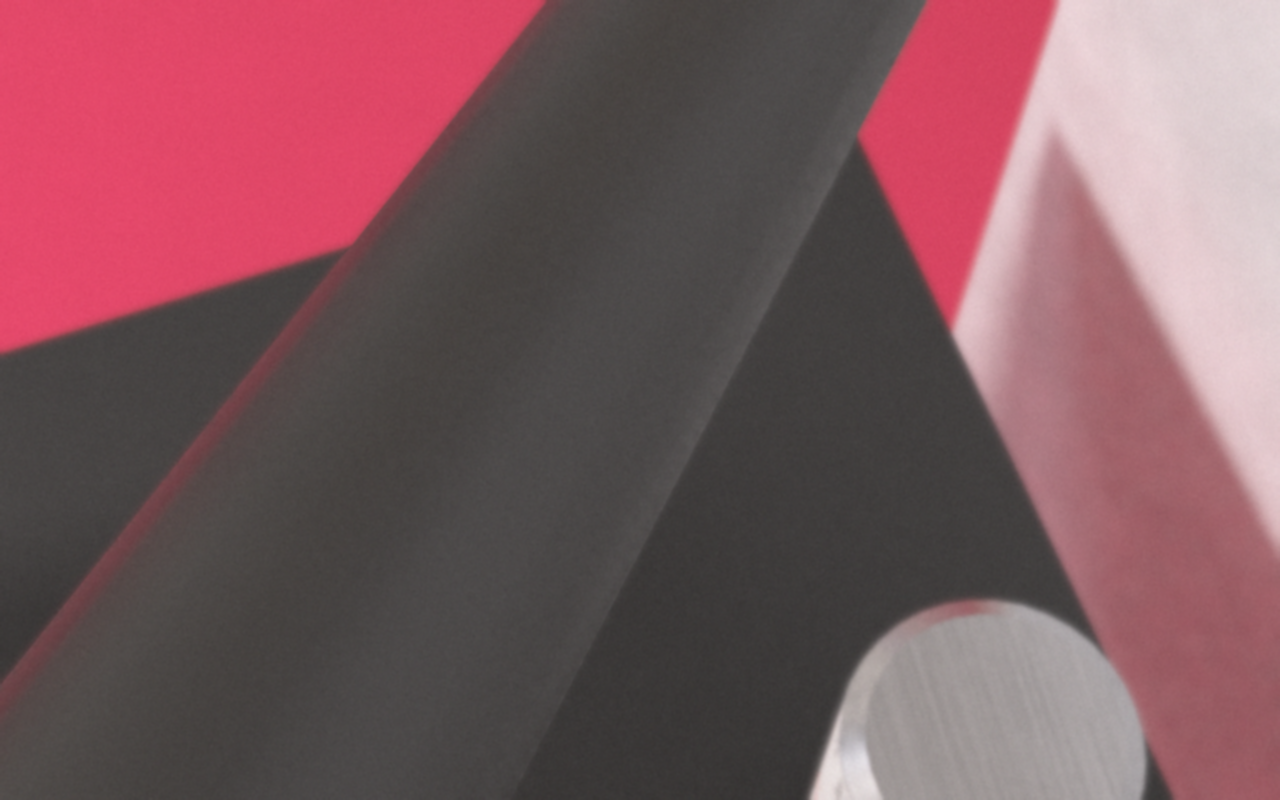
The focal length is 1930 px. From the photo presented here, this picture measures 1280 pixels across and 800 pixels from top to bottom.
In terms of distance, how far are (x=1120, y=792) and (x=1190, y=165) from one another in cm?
24.0

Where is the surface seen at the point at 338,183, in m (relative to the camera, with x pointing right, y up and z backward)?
(-0.196, 0.141, -1.252)

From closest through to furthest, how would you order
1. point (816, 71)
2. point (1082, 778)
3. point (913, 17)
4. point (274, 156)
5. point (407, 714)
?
point (407, 714) < point (816, 71) < point (913, 17) < point (1082, 778) < point (274, 156)

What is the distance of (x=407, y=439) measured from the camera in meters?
0.179

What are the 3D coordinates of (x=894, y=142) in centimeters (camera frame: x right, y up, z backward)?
(16.7, 16.9, -126.4)

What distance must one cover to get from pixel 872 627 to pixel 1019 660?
0.470 feet

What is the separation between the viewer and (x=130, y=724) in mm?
154

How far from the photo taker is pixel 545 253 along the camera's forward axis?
19.9 centimetres

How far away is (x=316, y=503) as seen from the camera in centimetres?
17.2

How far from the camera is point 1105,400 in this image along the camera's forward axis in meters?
0.629

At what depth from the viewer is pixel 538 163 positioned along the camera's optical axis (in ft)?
0.686

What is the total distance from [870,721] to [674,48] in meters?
0.147

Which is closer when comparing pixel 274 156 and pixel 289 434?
pixel 289 434

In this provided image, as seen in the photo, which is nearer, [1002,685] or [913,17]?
[913,17]

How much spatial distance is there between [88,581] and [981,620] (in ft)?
0.652

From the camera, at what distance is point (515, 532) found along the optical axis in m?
0.179

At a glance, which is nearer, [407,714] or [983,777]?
[407,714]

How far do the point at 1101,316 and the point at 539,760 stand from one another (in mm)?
251

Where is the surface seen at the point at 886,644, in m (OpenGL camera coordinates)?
(0.044, -0.043, -0.341)

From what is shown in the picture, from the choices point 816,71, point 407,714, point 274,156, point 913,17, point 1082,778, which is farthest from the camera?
point 274,156

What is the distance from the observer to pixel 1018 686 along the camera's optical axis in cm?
33.5

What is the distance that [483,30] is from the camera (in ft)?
4.270

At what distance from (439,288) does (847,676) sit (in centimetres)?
30.0
